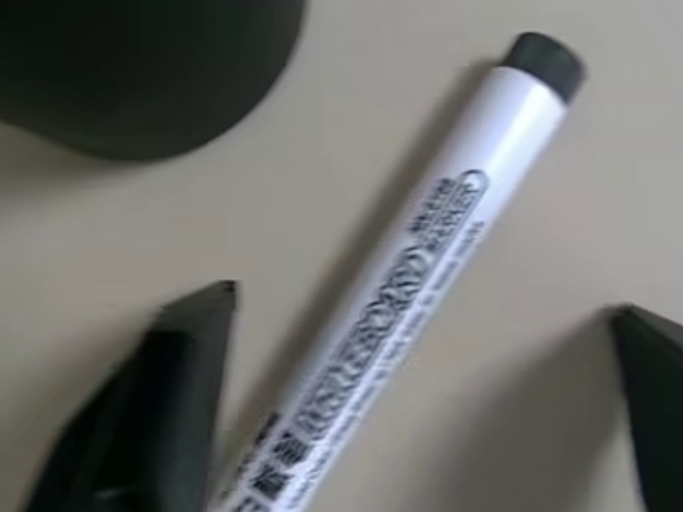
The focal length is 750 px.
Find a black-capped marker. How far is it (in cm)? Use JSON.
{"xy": [368, 315], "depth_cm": 12.4}
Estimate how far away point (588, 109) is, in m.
0.14
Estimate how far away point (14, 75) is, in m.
0.08
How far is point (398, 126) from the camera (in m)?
0.14
